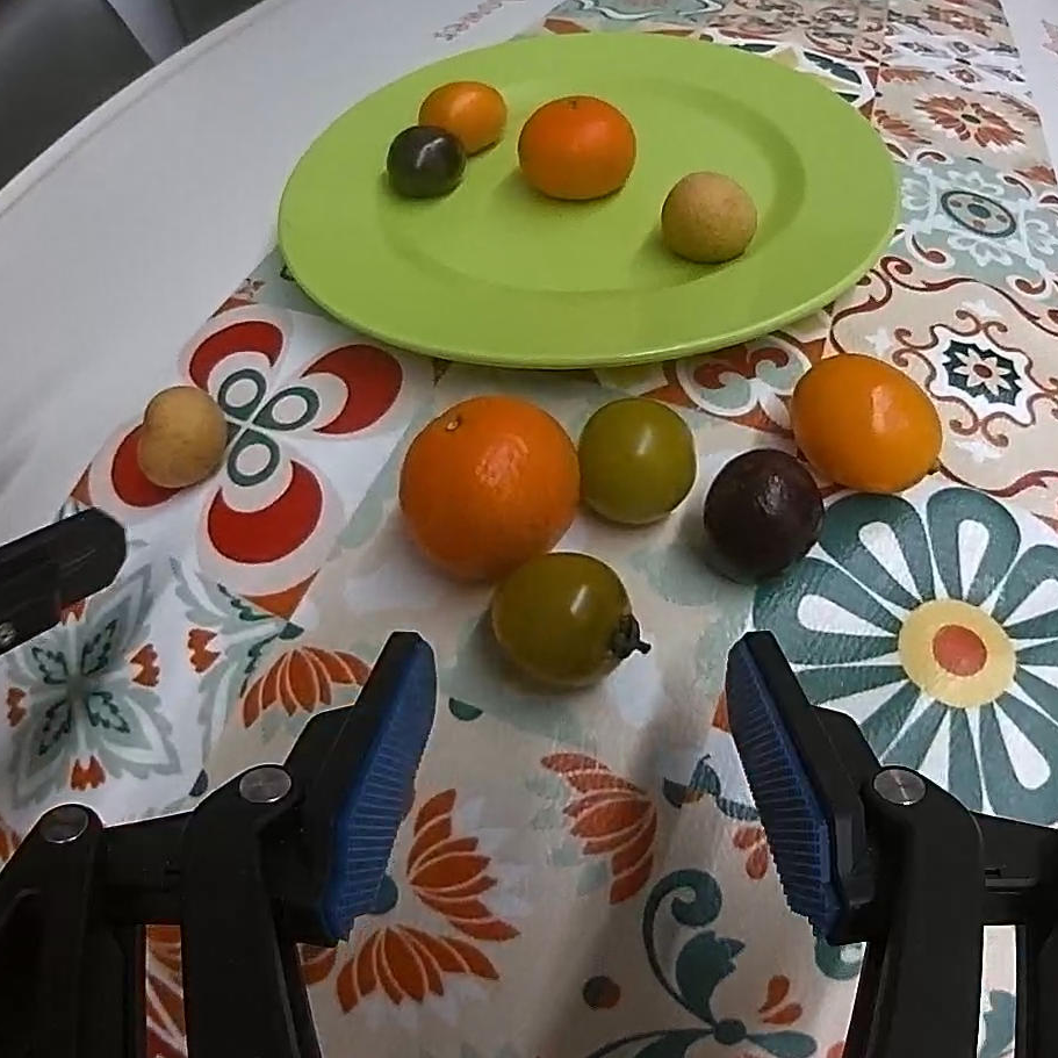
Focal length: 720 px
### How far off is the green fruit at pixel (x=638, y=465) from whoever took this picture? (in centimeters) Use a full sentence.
The range from the camera to the green fruit at pixel (x=638, y=465) is 15.3 cm.

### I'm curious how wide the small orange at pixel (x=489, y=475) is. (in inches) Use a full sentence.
Edge to edge, the small orange at pixel (x=489, y=475) spans 1.5 in.

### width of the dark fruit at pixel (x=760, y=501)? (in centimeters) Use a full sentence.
The width across the dark fruit at pixel (x=760, y=501) works out to 2.6 cm.

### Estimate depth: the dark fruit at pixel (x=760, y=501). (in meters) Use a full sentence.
The camera sees the dark fruit at pixel (x=760, y=501) at a depth of 0.145 m.

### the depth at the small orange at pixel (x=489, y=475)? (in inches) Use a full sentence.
The distance from the camera to the small orange at pixel (x=489, y=475) is 5.4 in.

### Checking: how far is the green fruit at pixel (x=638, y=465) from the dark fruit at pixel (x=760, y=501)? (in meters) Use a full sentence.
The estimated distance from the dark fruit at pixel (x=760, y=501) to the green fruit at pixel (x=638, y=465) is 0.027 m.

